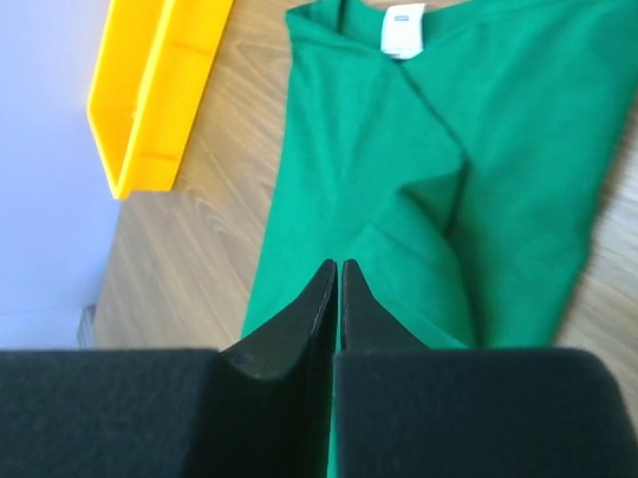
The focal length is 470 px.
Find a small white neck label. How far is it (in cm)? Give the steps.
Location: (399, 33)
Opposite edges: (401, 59), (404, 5)
Size in the image = √((404 − 401)² + (59 − 5)²) = 54 px
Real size ≈ 3.0 cm
Distance = focal length × real size / size in the image = 470 × 3.0 / 54 = 26.1 cm
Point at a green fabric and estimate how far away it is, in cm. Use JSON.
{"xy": [447, 169], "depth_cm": 23.9}
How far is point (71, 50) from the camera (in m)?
0.60
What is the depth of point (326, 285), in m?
0.12
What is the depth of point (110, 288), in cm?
70.8
